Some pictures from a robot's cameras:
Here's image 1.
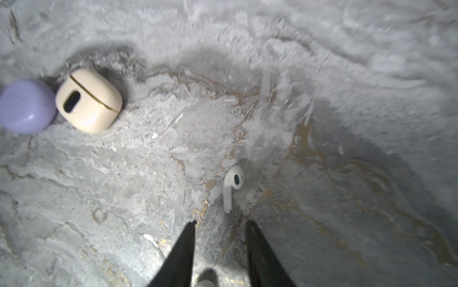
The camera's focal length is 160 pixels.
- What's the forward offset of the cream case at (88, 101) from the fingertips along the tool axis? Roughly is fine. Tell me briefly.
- Around 7 centimetres to go.
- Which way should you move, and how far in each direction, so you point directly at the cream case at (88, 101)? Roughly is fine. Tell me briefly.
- Jog 11 centimetres to the left and 5 centimetres up.
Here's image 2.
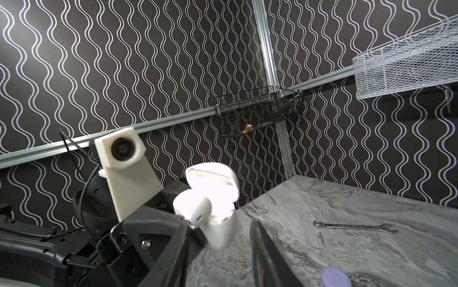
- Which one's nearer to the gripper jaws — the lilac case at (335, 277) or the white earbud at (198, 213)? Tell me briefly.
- The nearer one: the white earbud.
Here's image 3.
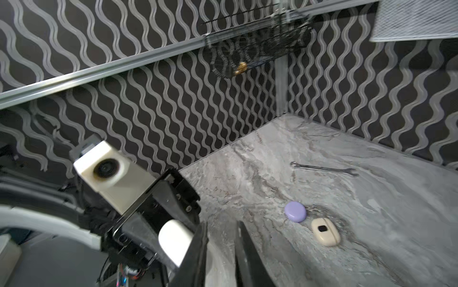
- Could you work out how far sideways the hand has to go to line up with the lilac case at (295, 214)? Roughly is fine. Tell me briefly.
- 18 centimetres to the right, approximately.
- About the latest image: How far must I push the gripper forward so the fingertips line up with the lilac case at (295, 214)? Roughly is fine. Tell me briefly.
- 21 centimetres more.
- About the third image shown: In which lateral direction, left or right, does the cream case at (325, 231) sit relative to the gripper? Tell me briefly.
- Easy: right.
